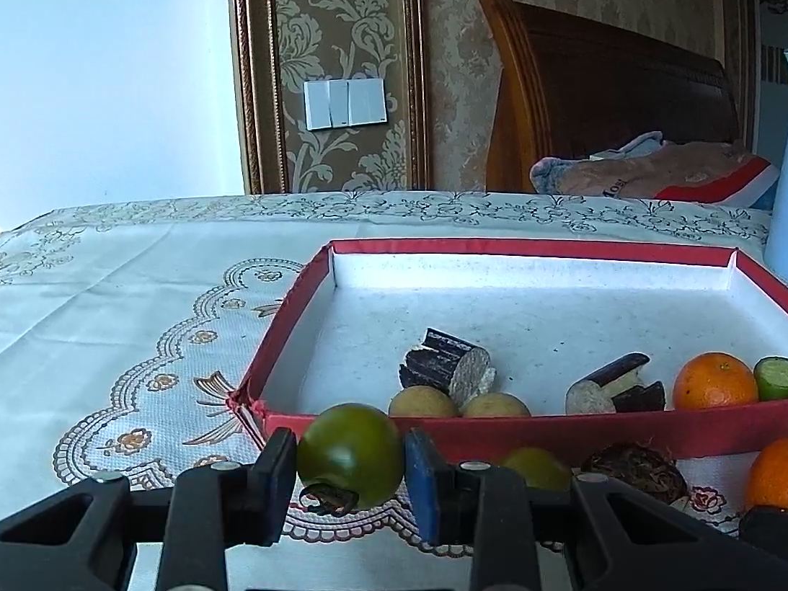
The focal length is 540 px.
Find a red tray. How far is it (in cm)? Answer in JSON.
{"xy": [680, 440], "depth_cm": 19.0}
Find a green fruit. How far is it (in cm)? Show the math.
Pixel: (350, 455)
Edge pixels: (347, 403), (351, 511)
Size in the image = √((351 - 347)² + (511 - 403)²) = 108 px
Actual size ≈ 3.1 cm
Depth = focal length × actual size / size in the image = 540 × 3.1 / 108 = 15.5 cm
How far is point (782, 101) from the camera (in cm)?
241.4
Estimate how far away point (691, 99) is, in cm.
169.5
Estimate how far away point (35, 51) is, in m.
0.684
